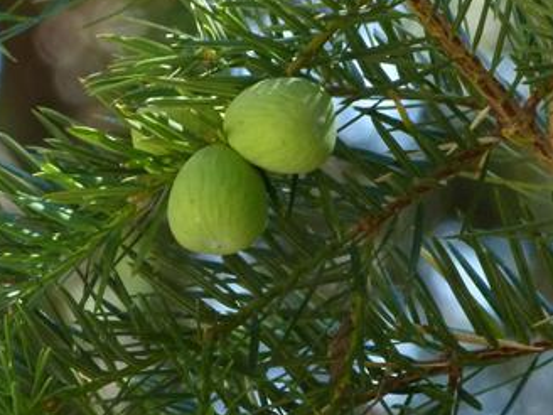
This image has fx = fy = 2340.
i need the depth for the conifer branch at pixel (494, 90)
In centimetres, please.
~67.2cm
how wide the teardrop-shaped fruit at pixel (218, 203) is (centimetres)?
~2.7cm
